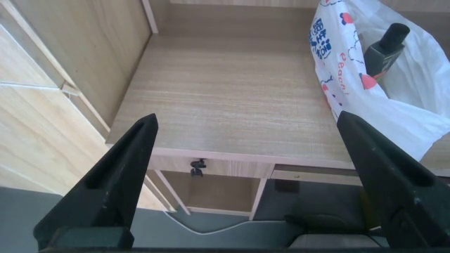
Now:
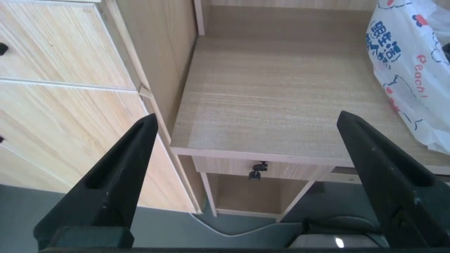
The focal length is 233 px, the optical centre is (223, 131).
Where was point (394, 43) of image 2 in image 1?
[327, 40]
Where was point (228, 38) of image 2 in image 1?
[181, 36]
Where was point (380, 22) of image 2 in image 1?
[320, 19]
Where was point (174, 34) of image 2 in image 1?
[112, 33]
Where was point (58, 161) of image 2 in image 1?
[16, 159]
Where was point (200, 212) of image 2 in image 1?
[173, 210]
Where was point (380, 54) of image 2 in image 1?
[317, 51]
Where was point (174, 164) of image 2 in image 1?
hidden
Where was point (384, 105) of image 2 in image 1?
[325, 101]
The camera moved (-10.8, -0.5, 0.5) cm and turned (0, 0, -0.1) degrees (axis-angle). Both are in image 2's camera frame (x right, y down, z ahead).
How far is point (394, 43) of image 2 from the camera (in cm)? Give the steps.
Same point in image 1: (327, 40)
Lens distortion: small
Without the rotation = (327, 40) rotated by (0, 0, 0.1) degrees = (327, 40)
Shift in x = 327 − 394 = -67 px
Pixels from centre = 327 − 223 = 104 px
Depth = (focal length × move right − pixels from centre × move ahead) ÷ shift = (233 × (-10.8) − 104 × 0.5) ÷ (-67) = (-2516.4 − 52) ÷ (-67) = -2568.4 ÷ (-67) = 38.3 cm
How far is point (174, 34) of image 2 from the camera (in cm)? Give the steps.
Same point in image 1: (112, 33)
Lens distortion: small
Without the rotation = (112, 33) rotated by (0, 0, 0.1) degrees = (112, 33)
Shift in x = 112 − 174 = -62 px
Pixels from centre = 112 − 223 = -111 px
Depth = (focal length × move right − pixels from centre × move ahead) ÷ shift = (233 × (-10.8) − (-111) × 0.5) ÷ (-62) = (-2516.4 − (-55.5)) ÷ (-62) = -2460.9 ÷ (-62) = 39.7 cm
